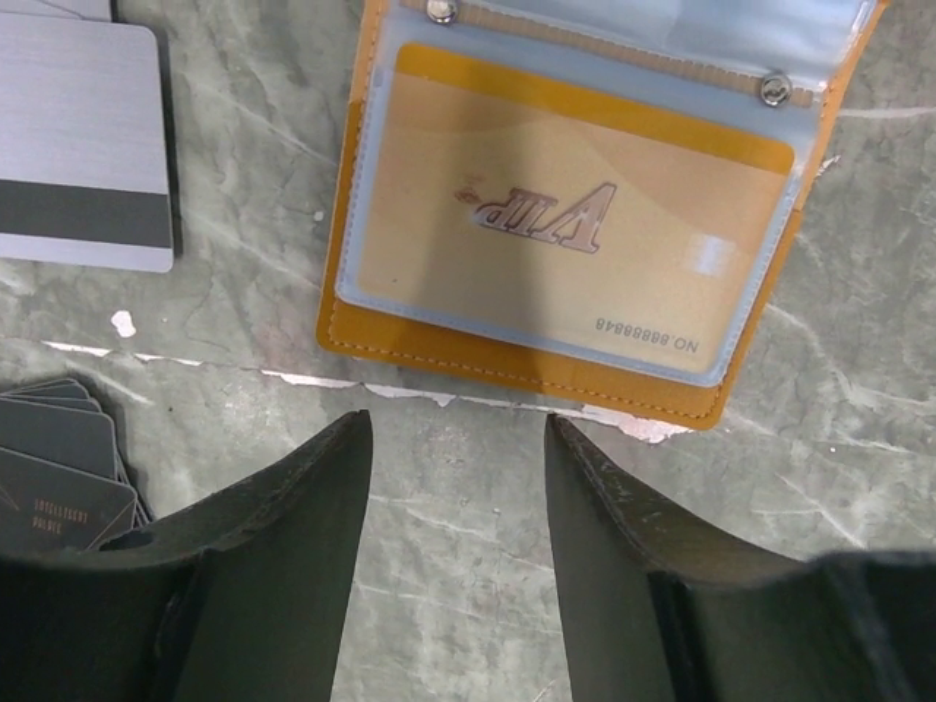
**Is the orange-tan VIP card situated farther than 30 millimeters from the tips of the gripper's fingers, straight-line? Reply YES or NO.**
YES

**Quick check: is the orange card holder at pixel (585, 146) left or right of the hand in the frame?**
right

